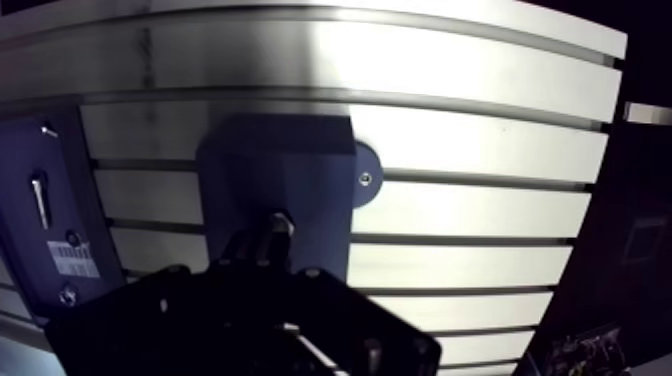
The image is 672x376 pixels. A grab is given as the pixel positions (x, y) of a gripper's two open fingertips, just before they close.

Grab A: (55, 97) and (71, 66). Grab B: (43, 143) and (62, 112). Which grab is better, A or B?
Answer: B

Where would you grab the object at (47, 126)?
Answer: [[46, 142], [59, 114]]

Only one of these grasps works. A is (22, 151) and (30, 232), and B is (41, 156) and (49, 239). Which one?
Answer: B

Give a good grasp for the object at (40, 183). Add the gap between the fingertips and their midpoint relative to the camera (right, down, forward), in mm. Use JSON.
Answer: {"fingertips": [[31, 196], [58, 204]], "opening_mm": 31, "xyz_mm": [-234, 2, 247]}

